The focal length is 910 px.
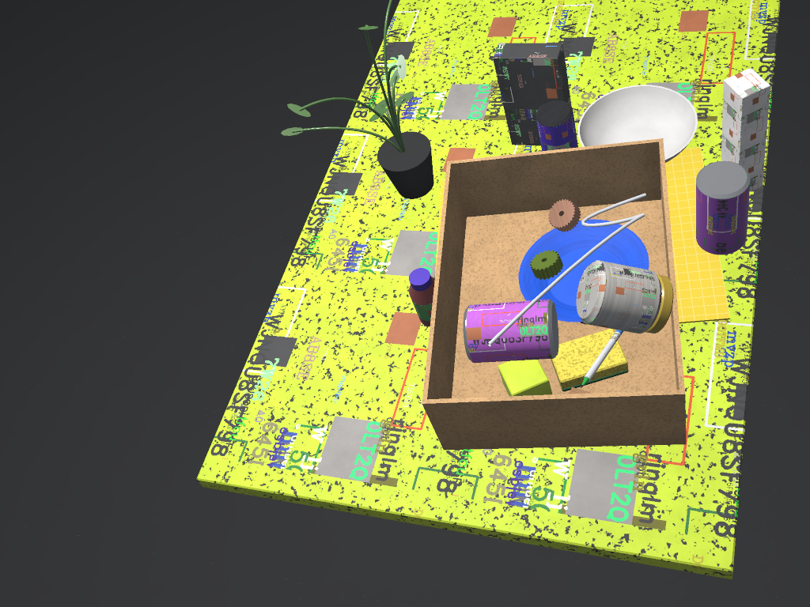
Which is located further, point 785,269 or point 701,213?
point 785,269

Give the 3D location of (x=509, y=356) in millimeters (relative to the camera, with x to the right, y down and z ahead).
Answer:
(129, 66, 1133)

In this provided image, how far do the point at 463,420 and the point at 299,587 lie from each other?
1131 mm

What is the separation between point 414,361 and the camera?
1276mm

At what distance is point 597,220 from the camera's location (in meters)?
1.291

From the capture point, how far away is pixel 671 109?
1.402m

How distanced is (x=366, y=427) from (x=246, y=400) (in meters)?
0.194

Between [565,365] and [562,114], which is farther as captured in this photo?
[562,114]

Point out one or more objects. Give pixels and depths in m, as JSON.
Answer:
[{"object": "box", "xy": [529, 84], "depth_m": 1.362}, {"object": "gear", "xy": [564, 215], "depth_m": 1.283}]

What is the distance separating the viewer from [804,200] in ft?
7.716

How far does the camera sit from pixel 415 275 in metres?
1.245

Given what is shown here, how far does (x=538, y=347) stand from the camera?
1113mm

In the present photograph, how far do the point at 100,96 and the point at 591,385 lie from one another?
9.138 ft

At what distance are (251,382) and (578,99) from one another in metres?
0.702

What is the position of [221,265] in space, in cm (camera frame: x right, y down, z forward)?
(-54.9, -11.5, 274.2)

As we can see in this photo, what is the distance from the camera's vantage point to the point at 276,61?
3282 millimetres

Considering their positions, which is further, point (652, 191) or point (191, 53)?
point (191, 53)

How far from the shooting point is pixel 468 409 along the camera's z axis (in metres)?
1.085
